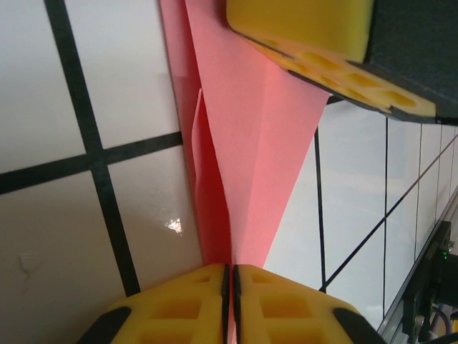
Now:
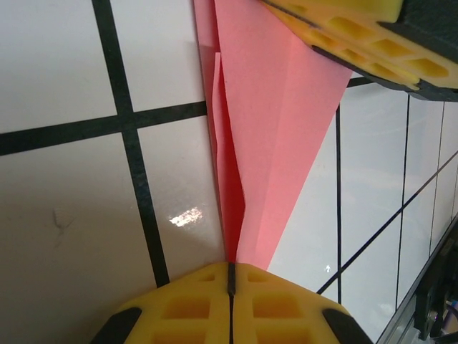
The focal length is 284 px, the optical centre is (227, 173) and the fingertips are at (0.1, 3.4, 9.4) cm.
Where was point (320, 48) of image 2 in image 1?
[296, 72]
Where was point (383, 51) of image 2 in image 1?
[355, 81]
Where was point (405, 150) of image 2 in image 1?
[386, 154]
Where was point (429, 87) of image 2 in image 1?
[400, 111]
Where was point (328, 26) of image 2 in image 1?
[301, 58]
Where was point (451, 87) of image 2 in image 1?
[420, 114]
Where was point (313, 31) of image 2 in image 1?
[287, 60]
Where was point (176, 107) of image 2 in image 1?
[149, 140]
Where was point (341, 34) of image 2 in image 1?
[314, 64]
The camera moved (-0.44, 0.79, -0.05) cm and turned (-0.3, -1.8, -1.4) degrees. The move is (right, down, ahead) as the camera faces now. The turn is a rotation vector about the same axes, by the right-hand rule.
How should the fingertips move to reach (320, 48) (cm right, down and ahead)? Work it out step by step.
In image 1: (296, 72)
Lens distortion: small
Corrected for the turn = (296, 72) rotated by (0.3, 1.8, 1.4) degrees = (308, 71)
Disparity in y = 71 - 48 = 23 px
Pixels from centre = 71 - 173 = -102 px
Depth = (focal length × move down - pixels from centre × move ahead) / disparity = (284 × 0.79 - (-102) × (-0.05)) / 23 = (224.36 - 5.1) / 23 = 219.26 / 23 = 9.5 cm
Right of the camera = (x - centre x) × depth / focal length = (320 - 227) × 9.5 / 284 = 3.1 cm
Down from the camera = (y - centre y) × depth / focal length = (48 - 173) × 9.5 / 284 = -4.2 cm
From the fingertips = (right, down, depth) - fingertips = (3.1, -4.2, 9.5) - (0.1, 3.4, 9.4) = (3.0, -7.6, 0.1) cm
Between the fingers? no
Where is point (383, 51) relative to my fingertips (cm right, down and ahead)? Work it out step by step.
In image 1: (355, 81)
Lens distortion: small
Corrected for the turn = (355, 81) rotated by (0.3, 1.8, 1.4) degrees = (368, 81)
Disparity in y = 81 - 51 = 30 px
Pixels from centre = 81 - 173 = -92 px
Depth = (focal length × move down - pixels from centre × move ahead) / disparity = (284 × 0.79 - (-92) × (-0.05)) / 30 = (224.36 - 4.6) / 30 = 219.76 / 30 = 7.3 cm
Right of the camera = (x - centre x) × depth / focal length = (383 - 227) × 7.3 / 284 = 4.0 cm
Down from the camera = (y - centre y) × depth / focal length = (51 - 173) × 7.3 / 284 = -3.1 cm
From the fingertips = (right, down, depth) - fingertips = (4.0, -3.1, 7.3) - (0.1, 3.4, 9.4) = (3.9, -6.5, -2.1) cm
Between the fingers? no
